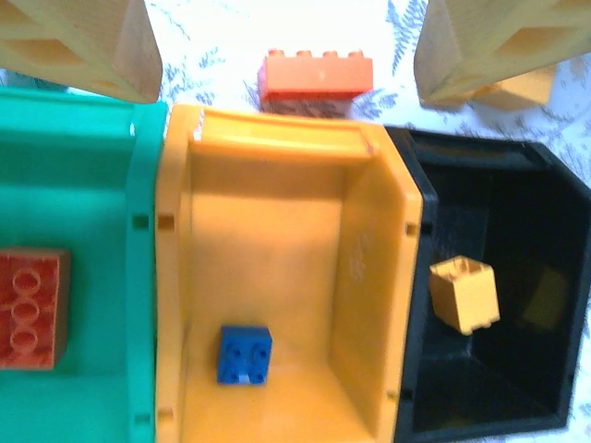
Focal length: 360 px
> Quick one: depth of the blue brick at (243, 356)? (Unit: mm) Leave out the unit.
223
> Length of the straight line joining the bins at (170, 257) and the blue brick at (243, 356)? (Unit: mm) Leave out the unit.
102
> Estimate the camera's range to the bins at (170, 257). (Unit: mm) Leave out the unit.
151
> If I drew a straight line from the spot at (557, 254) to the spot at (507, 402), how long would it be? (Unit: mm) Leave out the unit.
99
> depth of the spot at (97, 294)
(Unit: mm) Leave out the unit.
217
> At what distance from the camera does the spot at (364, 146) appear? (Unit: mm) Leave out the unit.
198
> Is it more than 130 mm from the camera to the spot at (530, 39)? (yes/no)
No.
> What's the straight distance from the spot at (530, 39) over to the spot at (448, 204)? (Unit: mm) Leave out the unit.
208
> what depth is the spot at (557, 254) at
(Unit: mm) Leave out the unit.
219
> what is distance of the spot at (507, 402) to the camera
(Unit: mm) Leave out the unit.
226
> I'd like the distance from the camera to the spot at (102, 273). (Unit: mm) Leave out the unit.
216
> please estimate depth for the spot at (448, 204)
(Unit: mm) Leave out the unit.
266
